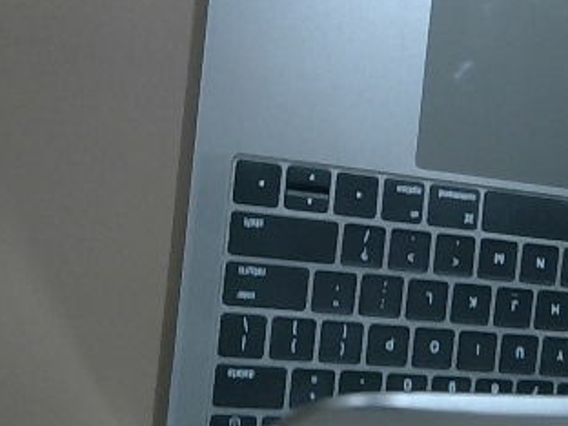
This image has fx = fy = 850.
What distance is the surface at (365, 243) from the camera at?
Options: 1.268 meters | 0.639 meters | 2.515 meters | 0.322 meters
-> 0.322 meters
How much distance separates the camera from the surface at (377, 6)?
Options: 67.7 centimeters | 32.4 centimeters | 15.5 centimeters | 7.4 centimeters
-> 32.4 centimeters
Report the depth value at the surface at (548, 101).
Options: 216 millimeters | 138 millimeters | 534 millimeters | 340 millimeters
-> 340 millimeters
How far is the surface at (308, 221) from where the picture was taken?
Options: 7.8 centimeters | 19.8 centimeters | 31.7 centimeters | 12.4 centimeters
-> 31.7 centimeters
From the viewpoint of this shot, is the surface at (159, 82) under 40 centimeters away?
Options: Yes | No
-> Yes
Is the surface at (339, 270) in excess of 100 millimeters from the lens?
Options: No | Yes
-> Yes
